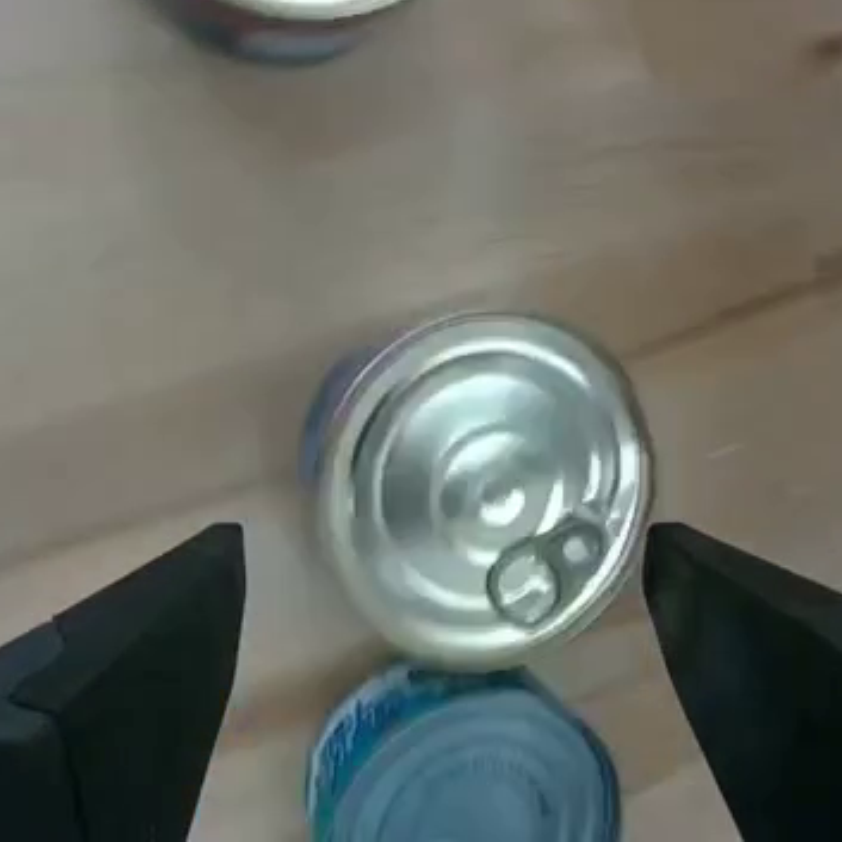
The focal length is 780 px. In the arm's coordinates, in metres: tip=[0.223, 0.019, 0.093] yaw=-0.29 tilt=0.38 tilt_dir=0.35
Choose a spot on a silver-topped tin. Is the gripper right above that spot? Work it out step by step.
Silver-topped tin: pixel (485, 483)
Spot straight below the gripper: (334, 470)
Offset right in the picture ≈ 0.036 m
Offset up in the picture ≈ -0.004 m
Picture right, in the arm's axes = (cos(yaw), sin(yaw)) = (cos(-0.29), sin(-0.29)) = (0.958, -0.286)
Picture up, in the arm's axes = (-sin(yaw), cos(yaw)) = (0.286, 0.958)
Move = offset right × picture right + offset up × picture up = 0.036 × (0.958, -0.286) + (-0.004) × (0.286, 0.958) = (0.033, -0.014) m
Target = tip + move = (0.223, 0.019) + (0.033, -0.014) = (0.256, 0.005) m
Length of the move = √(0.033² + (-0.014)²) = 0.036 m
Lined up (within 0.02 m)? 0.036 ≥ 0.02, so no
